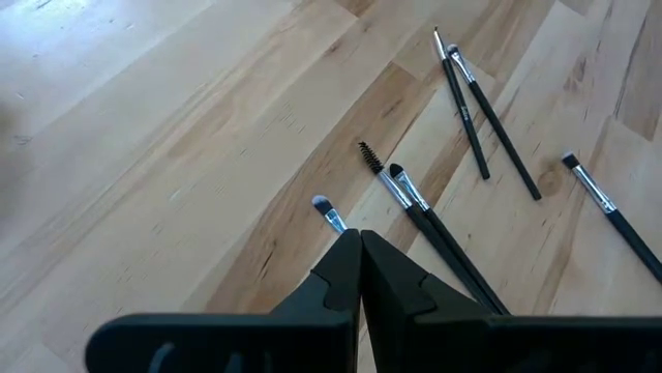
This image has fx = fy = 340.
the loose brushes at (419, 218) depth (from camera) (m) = 0.218
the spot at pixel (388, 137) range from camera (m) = 0.240
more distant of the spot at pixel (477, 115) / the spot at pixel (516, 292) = spot at pixel (477, 115)
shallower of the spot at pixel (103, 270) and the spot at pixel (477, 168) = spot at pixel (103, 270)
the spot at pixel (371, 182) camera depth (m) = 0.224
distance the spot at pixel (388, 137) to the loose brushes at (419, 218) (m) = 0.062
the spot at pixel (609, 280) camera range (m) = 0.231
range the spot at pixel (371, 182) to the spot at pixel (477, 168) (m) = 0.083
